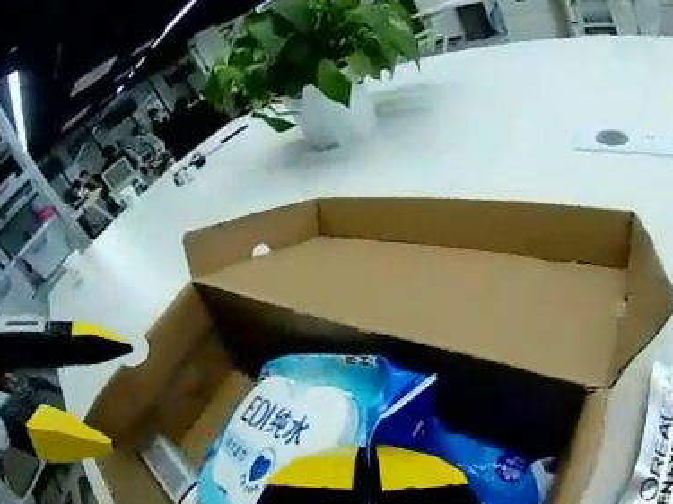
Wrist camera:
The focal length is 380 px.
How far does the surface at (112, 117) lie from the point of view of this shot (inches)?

About 205.8 inches

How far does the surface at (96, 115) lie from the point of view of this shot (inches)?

About 200.5 inches

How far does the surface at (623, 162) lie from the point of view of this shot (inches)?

About 11.6 inches

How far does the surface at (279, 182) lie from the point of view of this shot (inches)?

About 25.9 inches

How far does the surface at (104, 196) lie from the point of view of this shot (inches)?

About 179.6 inches

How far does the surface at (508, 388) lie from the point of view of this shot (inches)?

About 5.0 inches

